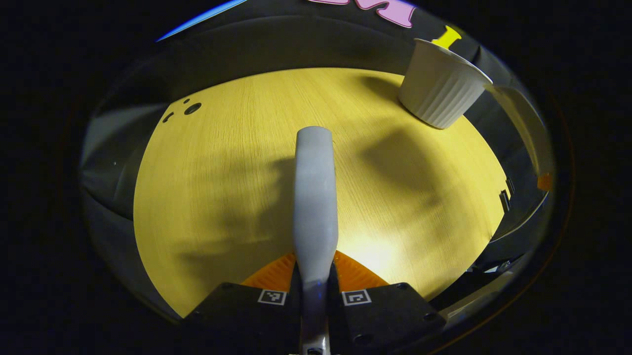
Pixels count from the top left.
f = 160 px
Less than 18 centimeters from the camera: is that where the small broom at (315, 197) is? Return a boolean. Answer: true
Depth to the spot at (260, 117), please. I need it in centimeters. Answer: 24.2 centimeters
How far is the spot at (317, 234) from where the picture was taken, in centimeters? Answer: 10.1 centimeters
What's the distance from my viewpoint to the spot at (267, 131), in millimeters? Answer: 229 millimeters
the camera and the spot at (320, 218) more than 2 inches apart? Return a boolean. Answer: true
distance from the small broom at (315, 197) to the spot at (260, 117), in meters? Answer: 0.209 meters
